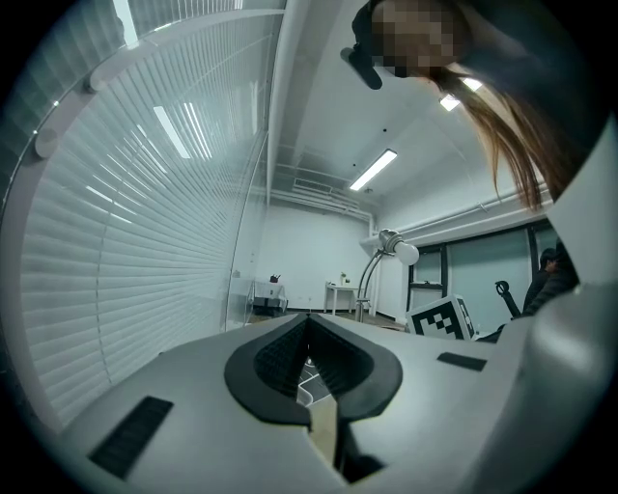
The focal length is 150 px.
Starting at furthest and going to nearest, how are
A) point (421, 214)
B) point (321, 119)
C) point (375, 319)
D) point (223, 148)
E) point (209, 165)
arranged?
point (375, 319) → point (421, 214) → point (321, 119) → point (223, 148) → point (209, 165)

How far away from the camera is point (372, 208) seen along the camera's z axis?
4.07 meters

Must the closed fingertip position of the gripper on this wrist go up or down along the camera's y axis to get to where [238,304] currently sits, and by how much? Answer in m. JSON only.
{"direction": "down", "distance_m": 0.609}

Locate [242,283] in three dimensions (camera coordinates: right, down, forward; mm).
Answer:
(-741, 451, 1567)

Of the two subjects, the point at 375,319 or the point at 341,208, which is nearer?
the point at 375,319

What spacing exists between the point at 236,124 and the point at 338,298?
3.95m

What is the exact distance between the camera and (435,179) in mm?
2301

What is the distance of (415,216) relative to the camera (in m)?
2.76

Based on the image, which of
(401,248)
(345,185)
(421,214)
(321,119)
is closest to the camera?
(401,248)

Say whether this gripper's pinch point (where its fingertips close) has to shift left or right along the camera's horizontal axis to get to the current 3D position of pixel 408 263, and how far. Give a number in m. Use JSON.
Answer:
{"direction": "right", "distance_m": 0.226}

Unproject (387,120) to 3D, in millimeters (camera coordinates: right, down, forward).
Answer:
(1290, -1999, 1745)

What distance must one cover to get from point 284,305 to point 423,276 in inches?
124.60

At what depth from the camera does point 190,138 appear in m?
0.31

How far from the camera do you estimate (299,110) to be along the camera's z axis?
6.064 ft

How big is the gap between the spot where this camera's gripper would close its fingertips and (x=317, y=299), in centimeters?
375.4

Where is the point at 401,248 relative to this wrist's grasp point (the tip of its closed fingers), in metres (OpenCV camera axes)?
(0.210, -0.043, 0.196)

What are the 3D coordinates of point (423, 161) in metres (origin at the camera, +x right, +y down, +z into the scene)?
(2.394, -1.709, 2.304)

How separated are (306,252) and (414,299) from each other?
2.88 metres

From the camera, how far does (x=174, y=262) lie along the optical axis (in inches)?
14.31

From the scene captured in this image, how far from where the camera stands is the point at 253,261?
2.32 metres

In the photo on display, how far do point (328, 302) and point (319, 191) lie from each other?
110.38 inches

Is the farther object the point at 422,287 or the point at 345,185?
the point at 345,185

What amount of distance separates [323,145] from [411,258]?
2.97 meters

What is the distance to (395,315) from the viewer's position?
9.861 ft

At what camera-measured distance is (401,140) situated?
204.2 centimetres

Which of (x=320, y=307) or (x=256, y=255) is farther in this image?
(x=320, y=307)

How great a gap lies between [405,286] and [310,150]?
372.2cm
